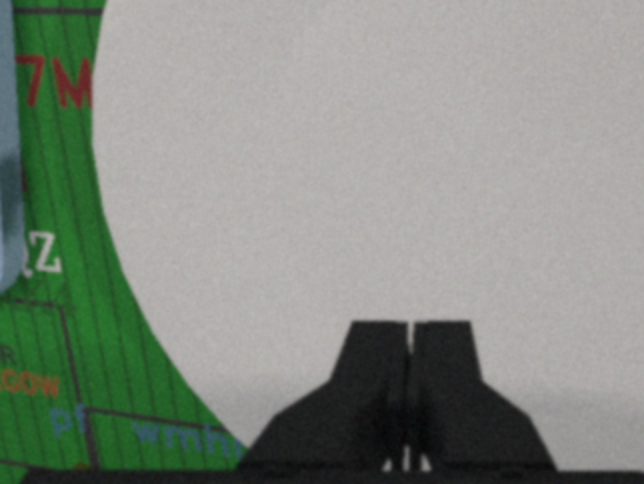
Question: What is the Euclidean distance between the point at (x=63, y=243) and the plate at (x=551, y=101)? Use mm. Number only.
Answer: 190

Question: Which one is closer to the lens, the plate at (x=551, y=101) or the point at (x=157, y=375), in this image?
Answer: plate at (x=551, y=101)

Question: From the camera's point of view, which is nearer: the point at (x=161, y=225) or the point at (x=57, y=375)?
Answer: point at (x=161, y=225)

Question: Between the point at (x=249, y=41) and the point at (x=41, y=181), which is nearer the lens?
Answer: point at (x=249, y=41)

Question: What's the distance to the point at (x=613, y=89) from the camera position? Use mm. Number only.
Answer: 236

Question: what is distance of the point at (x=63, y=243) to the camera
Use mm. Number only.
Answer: 344

